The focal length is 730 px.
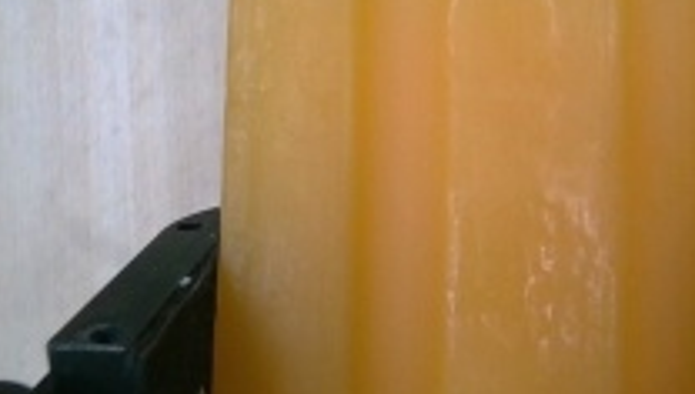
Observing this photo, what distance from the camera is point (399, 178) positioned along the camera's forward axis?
0.08 metres

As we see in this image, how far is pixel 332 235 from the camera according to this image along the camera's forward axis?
7.8 centimetres

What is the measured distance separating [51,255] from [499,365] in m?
0.15

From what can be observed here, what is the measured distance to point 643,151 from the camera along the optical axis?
2.95 inches

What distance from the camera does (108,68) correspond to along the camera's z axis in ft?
0.64

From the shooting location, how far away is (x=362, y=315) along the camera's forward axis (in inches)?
3.07

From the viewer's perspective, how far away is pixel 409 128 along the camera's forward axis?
0.253ft

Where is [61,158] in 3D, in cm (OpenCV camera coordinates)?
(-7.1, -1.0, 19.3)

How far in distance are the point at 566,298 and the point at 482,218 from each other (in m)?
0.01

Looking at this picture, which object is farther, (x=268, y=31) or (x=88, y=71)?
(x=88, y=71)

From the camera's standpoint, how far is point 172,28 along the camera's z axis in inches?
7.61

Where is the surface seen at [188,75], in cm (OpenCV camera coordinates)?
(-4.0, -3.1, 19.2)

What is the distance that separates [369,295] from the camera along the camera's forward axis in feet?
0.26

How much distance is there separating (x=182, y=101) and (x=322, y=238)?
0.404 ft

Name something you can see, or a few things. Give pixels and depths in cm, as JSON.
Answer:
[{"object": "orange plastic container", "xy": [532, 228], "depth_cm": 7.4}]

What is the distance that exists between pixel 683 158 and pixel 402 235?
1.23 inches

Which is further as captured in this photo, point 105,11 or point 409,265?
point 105,11

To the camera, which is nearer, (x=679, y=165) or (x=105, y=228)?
(x=679, y=165)
